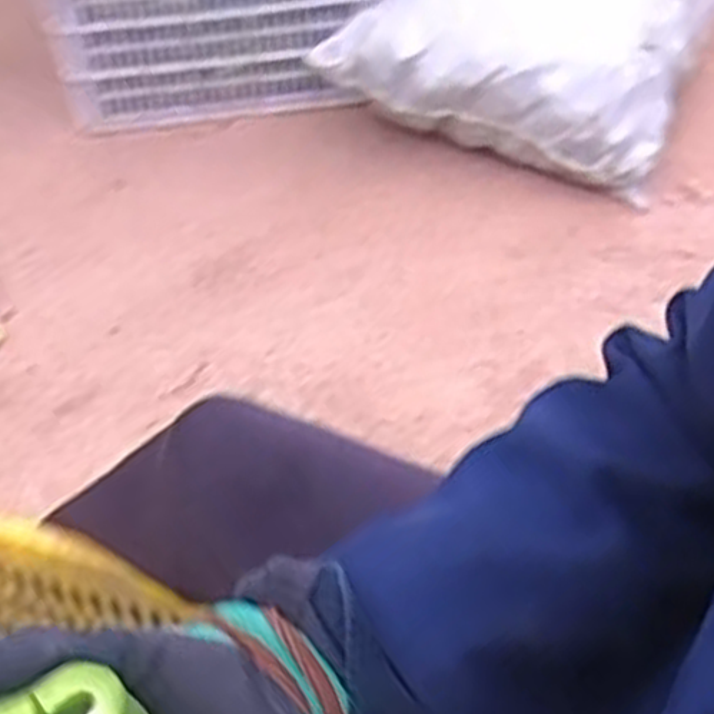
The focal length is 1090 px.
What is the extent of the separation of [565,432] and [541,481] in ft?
0.085

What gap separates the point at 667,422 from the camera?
411 mm

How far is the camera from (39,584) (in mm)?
760

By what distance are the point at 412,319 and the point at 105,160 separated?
2.011ft

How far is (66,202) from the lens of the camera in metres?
1.601

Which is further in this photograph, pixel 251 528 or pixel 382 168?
pixel 382 168

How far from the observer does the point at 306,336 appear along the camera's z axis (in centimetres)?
132.4

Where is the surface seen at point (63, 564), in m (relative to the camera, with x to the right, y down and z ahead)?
(-0.195, 0.138, 0.721)

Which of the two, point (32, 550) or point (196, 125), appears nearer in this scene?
point (32, 550)

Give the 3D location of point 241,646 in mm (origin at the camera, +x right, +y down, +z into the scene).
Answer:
(-41, 102, 378)

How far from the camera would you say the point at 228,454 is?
607 mm

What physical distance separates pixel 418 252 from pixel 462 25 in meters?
0.299

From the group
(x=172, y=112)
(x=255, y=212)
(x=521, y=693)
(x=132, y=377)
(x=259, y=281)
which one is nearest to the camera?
(x=521, y=693)

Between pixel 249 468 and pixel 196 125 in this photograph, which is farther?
pixel 196 125

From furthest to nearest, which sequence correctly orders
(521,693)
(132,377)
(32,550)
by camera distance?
(132,377)
(32,550)
(521,693)

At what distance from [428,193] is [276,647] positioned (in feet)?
4.014

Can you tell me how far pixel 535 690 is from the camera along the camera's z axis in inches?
15.07

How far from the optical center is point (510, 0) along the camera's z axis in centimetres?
148.8

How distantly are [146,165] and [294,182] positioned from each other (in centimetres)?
23.8

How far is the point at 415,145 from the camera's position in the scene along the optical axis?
64.51 inches

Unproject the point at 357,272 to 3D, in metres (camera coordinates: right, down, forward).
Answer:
(0.000, -0.107, 1.424)

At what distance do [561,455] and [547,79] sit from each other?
1.107 m

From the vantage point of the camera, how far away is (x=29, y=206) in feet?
5.243
